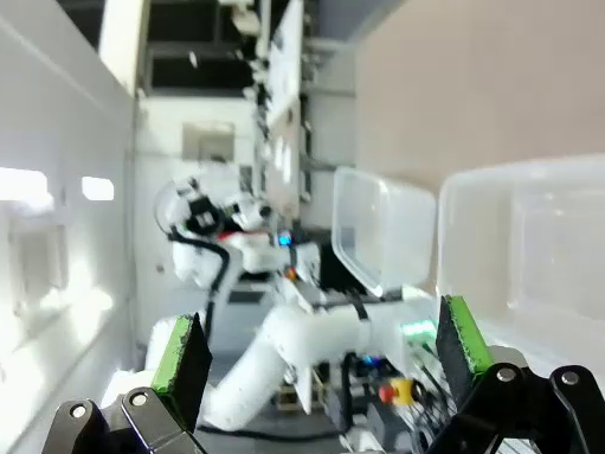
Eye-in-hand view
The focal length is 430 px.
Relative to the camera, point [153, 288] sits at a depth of 548 centimetres.
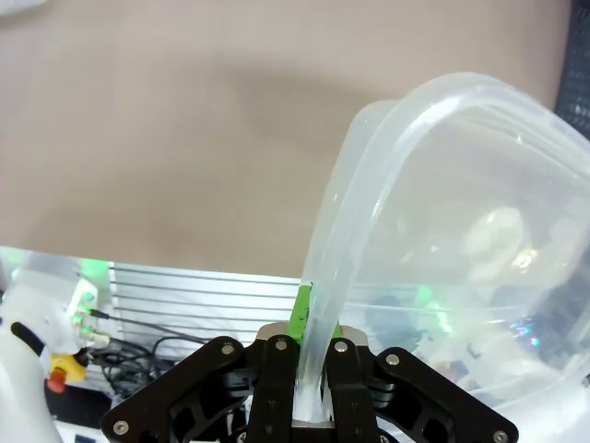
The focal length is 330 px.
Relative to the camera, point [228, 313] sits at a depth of 60 centimetres.
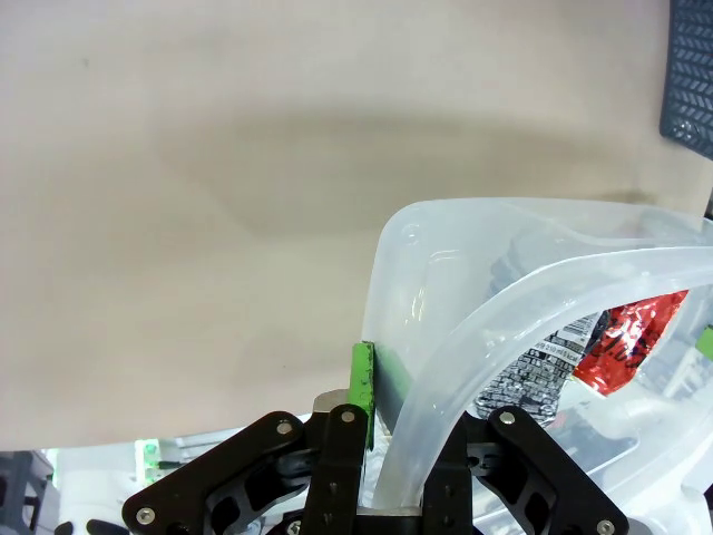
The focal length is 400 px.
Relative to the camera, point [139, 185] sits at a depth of 23 centimetres.
